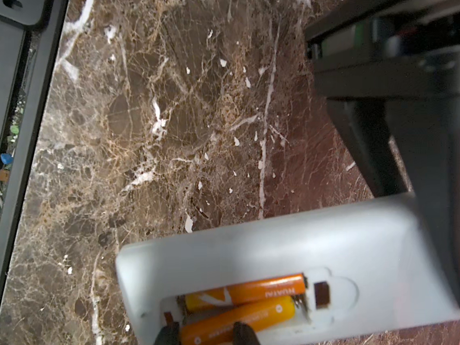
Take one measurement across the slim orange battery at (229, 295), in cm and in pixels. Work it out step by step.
Physical span ≈ 4.3 cm
Edges: (185, 303), (304, 282)
Apparent span = √((304 − 185)² + (303 − 282)²) = 121 px
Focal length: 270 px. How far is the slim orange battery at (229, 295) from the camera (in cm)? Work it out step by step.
Depth = focal length × physical span ÷ apparent span = 270 × 4.3 ÷ 121 = 9.6 cm
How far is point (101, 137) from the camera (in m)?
0.220
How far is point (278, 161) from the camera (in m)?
0.293
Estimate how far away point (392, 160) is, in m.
0.102
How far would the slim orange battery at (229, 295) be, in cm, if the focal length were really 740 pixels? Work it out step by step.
Depth = focal length × physical span ÷ apparent span = 740 × 4.3 ÷ 121 = 26.3 cm
